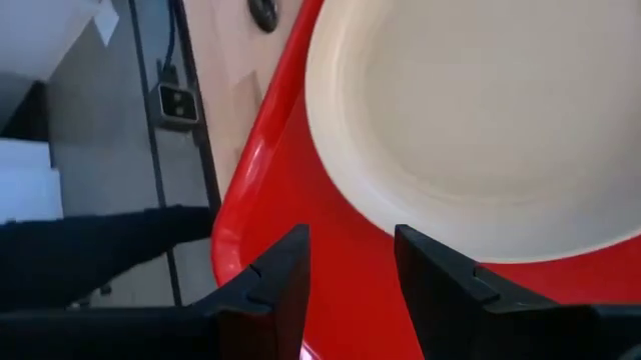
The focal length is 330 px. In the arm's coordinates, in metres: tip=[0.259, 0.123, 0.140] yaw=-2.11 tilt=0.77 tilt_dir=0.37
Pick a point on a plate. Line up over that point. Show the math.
Plate: at (473, 94)
Going straight down, the gripper lands at: (465, 221)
Offset right in the image ≈ 0.006 m
Offset up in the image ≈ 0.087 m
Image right, in the arm's axes = (cos(yaw), sin(yaw)) = (cos(-2.11), sin(-2.11)) = (-0.513, -0.858)
Image up, in the arm's axes = (-sin(yaw), cos(yaw)) = (0.858, -0.513)
Move = offset right * image right + offset up * image up = 0.006 * (-0.513, -0.858) + 0.087 * (0.858, -0.513) = (0.072, -0.050) m
Target = tip + move = (0.259, 0.123) + (0.072, -0.050) = (0.331, 0.073) m
Length of the move = sqrt(0.072^2 + (-0.050)^2) = 0.088 m
Lined up to begin with (within 0.02 m)? 0.088 >= 0.02, so no
